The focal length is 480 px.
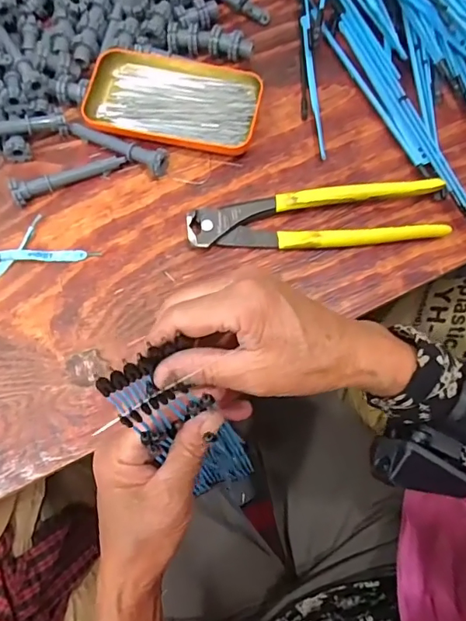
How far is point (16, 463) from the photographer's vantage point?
34.8 centimetres

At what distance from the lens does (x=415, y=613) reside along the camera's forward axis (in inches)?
15.14

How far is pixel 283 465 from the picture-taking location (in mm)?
575

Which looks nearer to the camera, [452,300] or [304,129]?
[304,129]

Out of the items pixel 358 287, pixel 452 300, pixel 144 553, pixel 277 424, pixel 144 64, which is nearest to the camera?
pixel 144 553

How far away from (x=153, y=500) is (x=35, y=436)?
11.9 centimetres

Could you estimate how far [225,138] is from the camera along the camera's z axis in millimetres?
409

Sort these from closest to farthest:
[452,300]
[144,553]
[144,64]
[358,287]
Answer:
1. [144,553]
2. [358,287]
3. [144,64]
4. [452,300]

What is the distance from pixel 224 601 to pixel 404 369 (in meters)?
0.37

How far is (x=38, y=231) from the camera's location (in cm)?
39.5

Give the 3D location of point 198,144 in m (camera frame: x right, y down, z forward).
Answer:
(-0.030, -0.142, 0.410)

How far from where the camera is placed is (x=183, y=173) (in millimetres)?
409

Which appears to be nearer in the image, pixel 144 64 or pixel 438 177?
pixel 438 177

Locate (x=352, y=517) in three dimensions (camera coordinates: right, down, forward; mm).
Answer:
(130, 223, 517)

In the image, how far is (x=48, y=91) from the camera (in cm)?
40.8

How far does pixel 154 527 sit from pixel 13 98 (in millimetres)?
353

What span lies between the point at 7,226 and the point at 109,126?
0.12 metres

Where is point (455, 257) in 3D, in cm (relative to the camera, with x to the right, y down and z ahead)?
(18.0, -4.3, 38.7)

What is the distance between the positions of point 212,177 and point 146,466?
24.0cm

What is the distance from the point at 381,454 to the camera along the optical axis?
31.0 cm

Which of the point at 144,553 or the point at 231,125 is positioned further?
the point at 231,125

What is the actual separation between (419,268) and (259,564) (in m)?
0.39

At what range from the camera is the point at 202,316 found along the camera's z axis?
0.27 metres
